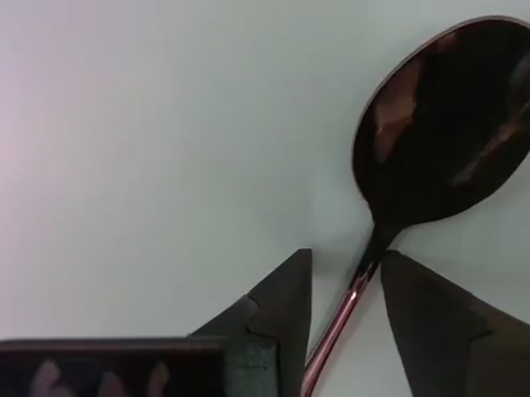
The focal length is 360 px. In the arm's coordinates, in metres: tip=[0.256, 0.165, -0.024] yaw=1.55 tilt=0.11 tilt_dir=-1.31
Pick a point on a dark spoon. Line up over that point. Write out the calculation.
Dark spoon: at (453, 116)
Going straight down, the gripper lands at: (349, 264)
Error right in the image ~ 0.025 m
Error up in the image ~ 0.045 m
Image right, in the arm's axes = (cos(yaw), sin(yaw)) = (cos(1.55), sin(1.55)) = (0.021, 1.000)
Image up, in the arm's axes = (-sin(yaw), cos(yaw)) = (-1.000, 0.021)
Move = error right * image right + error up * image up = 0.025 * (0.021, 1.000) + 0.045 * (-1.000, 0.021) = (-0.044, 0.026) m
Goal = tip + move = (0.256, 0.165) + (-0.044, 0.026) = (0.212, 0.191) m
Length of the move = sqrt((-0.044)**2 + 0.026**2) = 0.051 m
Lined up already (within 0.02 m)? 0.051 >= 0.02, so no
